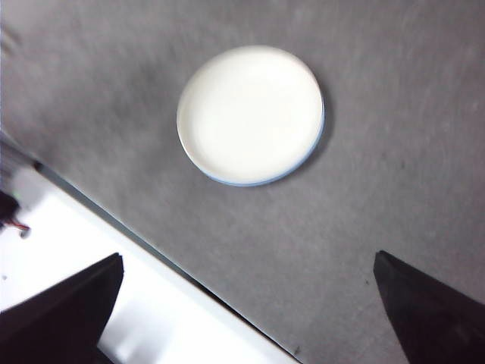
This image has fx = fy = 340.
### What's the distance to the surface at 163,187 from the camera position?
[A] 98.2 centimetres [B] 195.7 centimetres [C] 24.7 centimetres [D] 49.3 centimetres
D

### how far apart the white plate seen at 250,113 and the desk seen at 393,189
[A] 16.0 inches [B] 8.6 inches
B

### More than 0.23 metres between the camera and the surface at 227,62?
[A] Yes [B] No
A

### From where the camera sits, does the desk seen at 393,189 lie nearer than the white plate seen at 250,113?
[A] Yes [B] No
A

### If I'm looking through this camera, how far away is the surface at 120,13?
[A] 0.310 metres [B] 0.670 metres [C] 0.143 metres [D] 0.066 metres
B

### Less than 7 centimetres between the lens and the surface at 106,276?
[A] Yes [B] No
B

